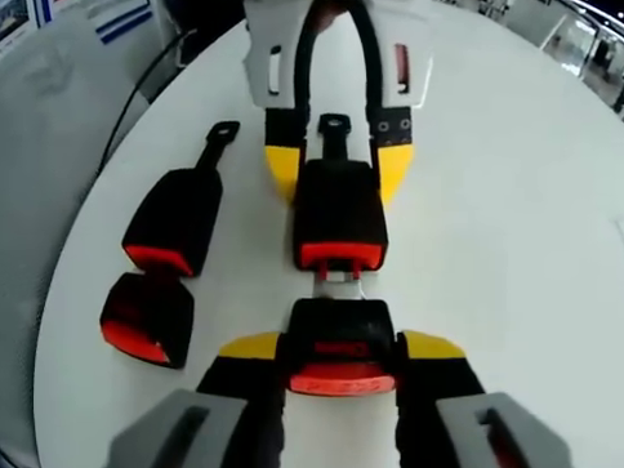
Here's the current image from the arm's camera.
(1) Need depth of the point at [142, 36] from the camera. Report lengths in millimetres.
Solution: The point at [142, 36] sits about 1346 millimetres away.
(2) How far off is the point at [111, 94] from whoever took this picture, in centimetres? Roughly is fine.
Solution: 23 centimetres from the camera.
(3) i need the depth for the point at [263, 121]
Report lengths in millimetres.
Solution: I'd say 244 millimetres.
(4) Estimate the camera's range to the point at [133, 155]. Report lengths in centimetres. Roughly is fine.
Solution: Roughly 23 centimetres.
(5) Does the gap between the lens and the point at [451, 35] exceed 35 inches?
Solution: No.
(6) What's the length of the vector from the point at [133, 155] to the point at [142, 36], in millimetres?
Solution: ~2105 millimetres
